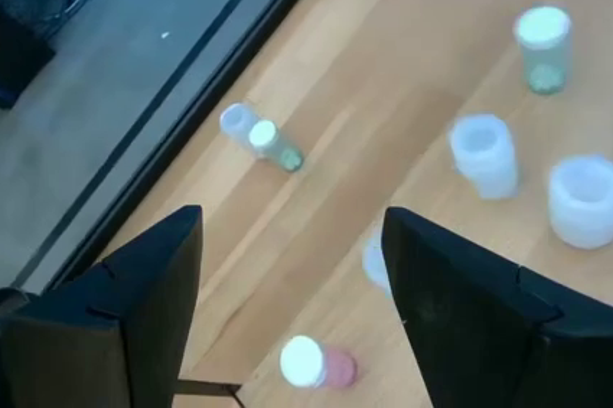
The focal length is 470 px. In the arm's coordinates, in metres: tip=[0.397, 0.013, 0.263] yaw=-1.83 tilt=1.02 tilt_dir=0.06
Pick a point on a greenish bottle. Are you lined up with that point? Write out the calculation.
Greenish bottle: pixel (268, 142)
Going straight down, the gripper lands at: (453, 381)
Error right in the picture ≈ -0.101 m
Error up in the picture ≈ 0.188 m
Picture right, in the arm's axes = (cos(yaw), sin(yaw)) = (cos(-1.83), sin(-1.83)) = (-0.256, -0.967)
Picture up, in the arm's axes = (-sin(yaw), cos(yaw)) = (0.967, -0.256)
Move = error right × picture right + error up × picture up = -0.101 × (-0.256, -0.967) + 0.188 × (0.967, -0.256) = (0.208, 0.050) m
Goal = tip + move = (0.397, 0.013) + (0.208, 0.050) = (0.605, 0.063) m
Length of the move = √(0.208² + 0.050²) = 0.214 m
Lined up (within 0.02 m)? 0.214 ≥ 0.02, so no
